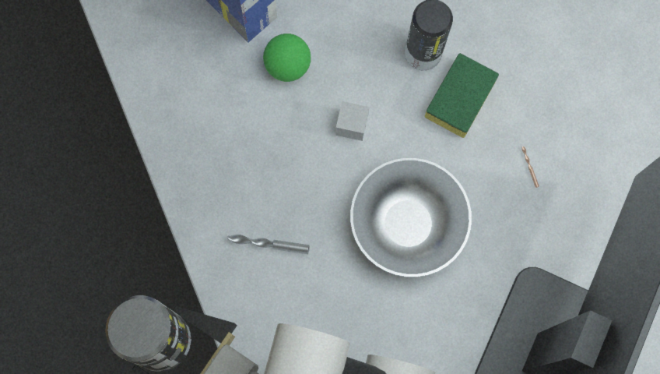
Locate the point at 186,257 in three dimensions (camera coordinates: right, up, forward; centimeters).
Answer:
(-19.5, -9.6, 136.7)

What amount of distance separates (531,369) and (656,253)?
1.015 ft

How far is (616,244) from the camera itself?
48.56 inches

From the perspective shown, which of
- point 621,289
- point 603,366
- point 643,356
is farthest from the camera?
point 643,356

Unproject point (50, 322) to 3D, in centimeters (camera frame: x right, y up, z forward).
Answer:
(-54.2, -26.2, 195.4)

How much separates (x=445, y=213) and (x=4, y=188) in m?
1.035

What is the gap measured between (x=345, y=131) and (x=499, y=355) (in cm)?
36.5

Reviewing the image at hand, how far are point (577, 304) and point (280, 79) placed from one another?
50.5cm

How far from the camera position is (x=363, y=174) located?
1.396 metres

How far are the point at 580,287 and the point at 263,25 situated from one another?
570mm

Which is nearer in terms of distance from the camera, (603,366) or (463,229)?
(603,366)

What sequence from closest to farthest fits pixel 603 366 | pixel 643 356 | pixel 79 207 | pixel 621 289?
pixel 603 366, pixel 621 289, pixel 643 356, pixel 79 207

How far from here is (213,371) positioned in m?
1.132

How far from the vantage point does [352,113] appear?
1.376 meters

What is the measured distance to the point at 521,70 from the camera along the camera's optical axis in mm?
1433

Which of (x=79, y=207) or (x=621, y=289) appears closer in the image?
(x=621, y=289)

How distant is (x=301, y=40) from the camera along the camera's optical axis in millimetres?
1385

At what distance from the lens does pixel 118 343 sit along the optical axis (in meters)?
1.117

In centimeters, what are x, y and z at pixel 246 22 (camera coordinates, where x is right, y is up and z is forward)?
(-11.4, 22.4, 137.3)

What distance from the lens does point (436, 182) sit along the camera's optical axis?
137.0 cm

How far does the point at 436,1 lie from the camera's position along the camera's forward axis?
1312mm

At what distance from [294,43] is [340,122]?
0.125m
